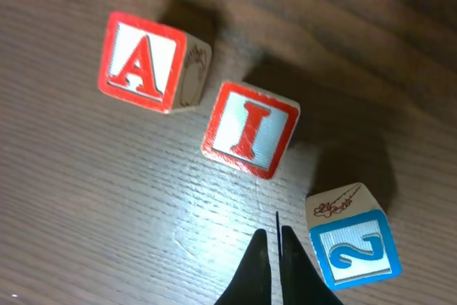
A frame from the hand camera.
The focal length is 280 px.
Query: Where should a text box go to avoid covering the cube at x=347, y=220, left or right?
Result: left
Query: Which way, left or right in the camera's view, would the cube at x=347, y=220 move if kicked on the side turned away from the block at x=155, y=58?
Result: left
